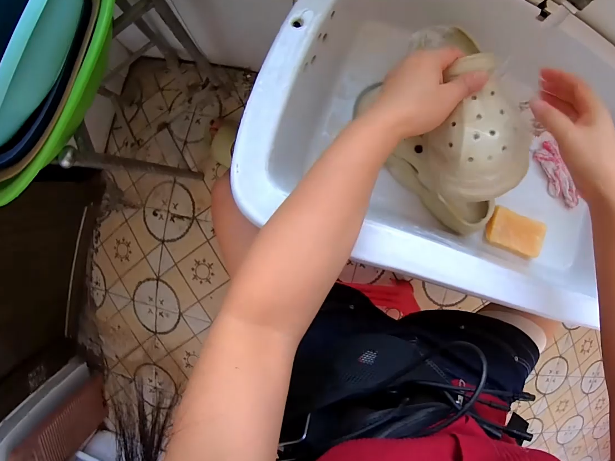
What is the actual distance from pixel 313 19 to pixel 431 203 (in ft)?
0.927

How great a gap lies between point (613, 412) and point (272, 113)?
17.55 inches

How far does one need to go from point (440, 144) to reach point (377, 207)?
0.190 metres

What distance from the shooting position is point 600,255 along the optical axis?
21.7 centimetres

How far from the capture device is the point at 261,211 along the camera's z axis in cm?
30.8

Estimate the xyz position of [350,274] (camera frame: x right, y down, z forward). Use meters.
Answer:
(0.126, 0.130, 0.995)

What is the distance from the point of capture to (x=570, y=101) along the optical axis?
24.4 centimetres

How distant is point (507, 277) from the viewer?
0.314 metres

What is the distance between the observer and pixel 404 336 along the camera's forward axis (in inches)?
17.64

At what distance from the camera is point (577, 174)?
0.211 meters

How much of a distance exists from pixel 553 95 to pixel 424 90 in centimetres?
14.6

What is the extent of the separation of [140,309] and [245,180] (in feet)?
3.013

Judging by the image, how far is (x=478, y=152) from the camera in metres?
0.288

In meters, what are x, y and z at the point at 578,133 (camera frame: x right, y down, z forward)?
(0.207, -0.087, 0.201)

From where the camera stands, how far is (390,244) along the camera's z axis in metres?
0.314

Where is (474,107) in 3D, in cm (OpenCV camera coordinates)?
(15.5, -12.6, 29.1)

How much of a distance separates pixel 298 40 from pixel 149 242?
0.876 meters

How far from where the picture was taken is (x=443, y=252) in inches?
12.28
